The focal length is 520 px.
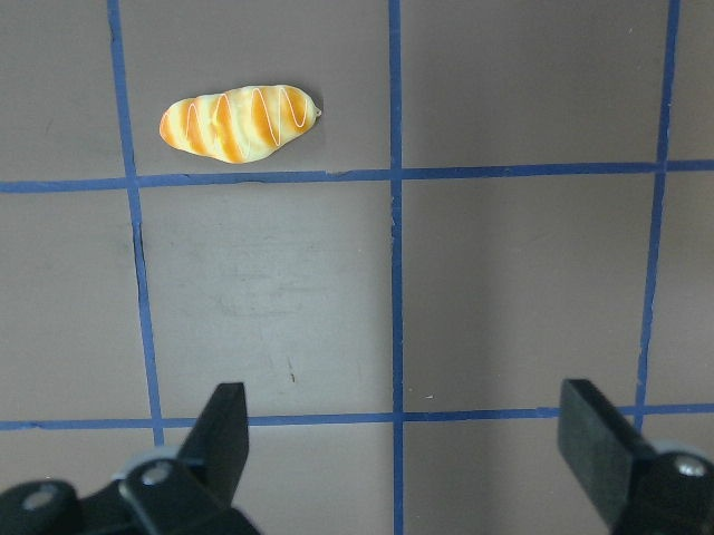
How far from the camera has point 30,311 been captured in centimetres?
50.1

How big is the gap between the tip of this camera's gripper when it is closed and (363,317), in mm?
345

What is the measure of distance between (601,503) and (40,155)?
0.520m

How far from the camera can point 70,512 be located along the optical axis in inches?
3.58

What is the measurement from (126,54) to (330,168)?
0.203 meters

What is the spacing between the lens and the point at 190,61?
45.6cm

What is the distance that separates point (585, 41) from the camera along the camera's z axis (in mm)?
452

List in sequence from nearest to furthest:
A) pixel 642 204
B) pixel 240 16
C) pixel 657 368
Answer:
1. pixel 240 16
2. pixel 642 204
3. pixel 657 368

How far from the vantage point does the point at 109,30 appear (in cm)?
45.0

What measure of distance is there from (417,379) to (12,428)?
413mm

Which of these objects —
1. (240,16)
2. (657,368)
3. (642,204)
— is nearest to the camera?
(240,16)

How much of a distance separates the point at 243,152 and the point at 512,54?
9.75 inches

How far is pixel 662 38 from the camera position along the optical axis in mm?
451

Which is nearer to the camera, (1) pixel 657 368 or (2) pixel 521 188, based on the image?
(2) pixel 521 188

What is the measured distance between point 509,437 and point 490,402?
43mm

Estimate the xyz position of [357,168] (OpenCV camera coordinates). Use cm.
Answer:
(-0.8, -8.8, 47.4)

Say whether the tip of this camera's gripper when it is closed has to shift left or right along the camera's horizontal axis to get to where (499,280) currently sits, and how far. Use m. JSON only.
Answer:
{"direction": "right", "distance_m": 0.115}

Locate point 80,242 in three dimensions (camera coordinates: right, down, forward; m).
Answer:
(-0.267, -0.022, 0.488)

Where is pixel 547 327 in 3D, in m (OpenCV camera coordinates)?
(0.175, 0.060, 0.505)

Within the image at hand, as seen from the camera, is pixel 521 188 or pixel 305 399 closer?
pixel 521 188

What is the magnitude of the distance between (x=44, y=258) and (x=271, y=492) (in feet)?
1.057

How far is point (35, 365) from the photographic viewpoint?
513 millimetres

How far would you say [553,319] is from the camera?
504 millimetres

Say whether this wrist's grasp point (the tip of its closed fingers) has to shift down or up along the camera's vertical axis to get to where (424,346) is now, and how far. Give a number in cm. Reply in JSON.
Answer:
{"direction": "down", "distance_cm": 4.0}

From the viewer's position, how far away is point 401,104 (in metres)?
0.463

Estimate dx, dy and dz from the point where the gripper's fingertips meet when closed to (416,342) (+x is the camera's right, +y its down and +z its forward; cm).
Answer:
(3.8, 3.7, 34.9)

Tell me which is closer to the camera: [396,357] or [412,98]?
[412,98]
